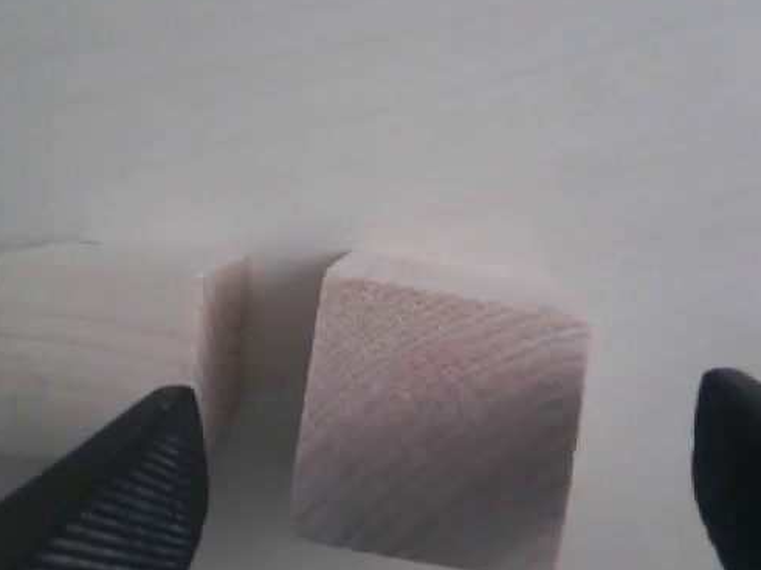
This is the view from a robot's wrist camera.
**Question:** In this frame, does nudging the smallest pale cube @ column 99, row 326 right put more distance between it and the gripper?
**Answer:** nope

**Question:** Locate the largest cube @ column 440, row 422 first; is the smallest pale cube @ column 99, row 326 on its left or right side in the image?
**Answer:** left

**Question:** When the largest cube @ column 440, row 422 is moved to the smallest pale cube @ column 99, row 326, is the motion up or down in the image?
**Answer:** up

